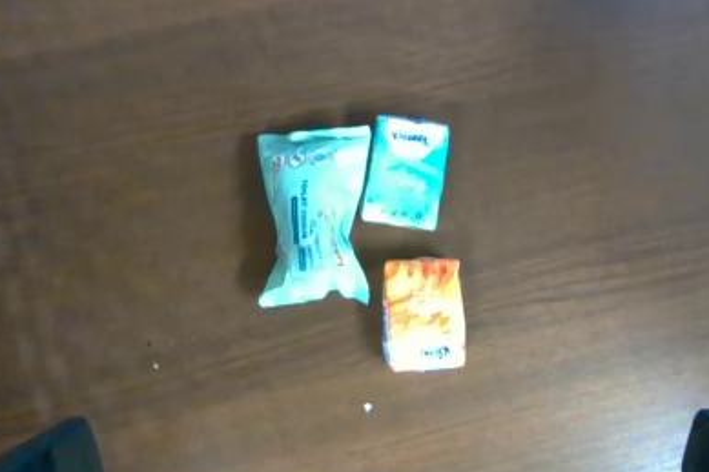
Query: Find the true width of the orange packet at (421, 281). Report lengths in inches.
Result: 2.2in
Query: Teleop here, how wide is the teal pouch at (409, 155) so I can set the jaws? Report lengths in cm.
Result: 5.0cm
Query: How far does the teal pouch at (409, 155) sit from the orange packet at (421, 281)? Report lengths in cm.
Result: 8.7cm
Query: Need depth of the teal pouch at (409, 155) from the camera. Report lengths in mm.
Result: 411mm
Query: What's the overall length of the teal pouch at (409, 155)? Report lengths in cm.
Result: 7.3cm
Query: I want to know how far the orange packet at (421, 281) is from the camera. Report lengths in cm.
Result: 40.7cm
